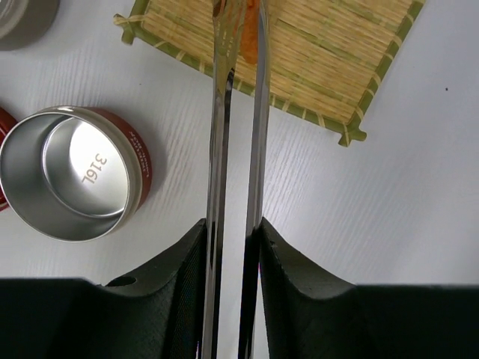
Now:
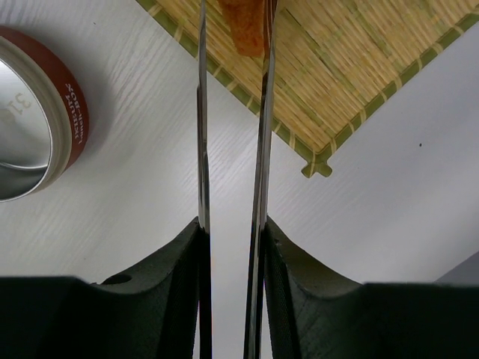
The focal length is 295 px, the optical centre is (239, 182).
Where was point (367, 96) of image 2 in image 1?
[374, 61]
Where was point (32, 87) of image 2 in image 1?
[107, 134]
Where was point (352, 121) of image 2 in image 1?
[369, 86]
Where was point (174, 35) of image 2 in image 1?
[199, 69]
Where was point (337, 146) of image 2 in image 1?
[363, 111]
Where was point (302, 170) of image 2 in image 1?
[339, 142]
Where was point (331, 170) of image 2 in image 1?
[365, 133]
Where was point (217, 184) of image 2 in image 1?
[268, 185]
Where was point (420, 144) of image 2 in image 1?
[446, 89]
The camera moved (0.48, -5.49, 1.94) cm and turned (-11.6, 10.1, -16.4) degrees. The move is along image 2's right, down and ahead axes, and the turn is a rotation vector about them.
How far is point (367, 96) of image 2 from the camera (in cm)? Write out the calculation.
Match in image 1: (374, 61)
Lens distortion: small
With the camera's turn undone = (374, 61) rotated by (11.6, -10.1, 16.4) degrees = (362, 36)
Shift in y = 36 - 96 = -60 px
Pixels from centre = 36 - 182 = -146 px
Depth = (focal length · move down - pixels from centre · move ahead) / shift = (295 · (-5.49) - (-146) · 1.94) / (-60) = (-1619.55 - (-283.24)) / (-60) = -1336.31 / (-60) = 22.3 cm
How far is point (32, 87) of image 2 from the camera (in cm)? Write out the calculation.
Match in image 1: (107, 134)
Lens distortion: small
With the camera's turn undone = (107, 134) rotated by (11.6, -10.1, 16.4) degrees = (59, 11)
Shift in y = 11 - 87 = -76 px
Pixels from centre = 11 - 182 = -171 px
Depth = (focal length · move down - pixels from centre · move ahead) / shift = (295 · (-5.49) - (-171) · 1.94) / (-76) = (-1619.55 - (-331.74)) / (-76) = -1287.81 / (-76) = 16.9 cm
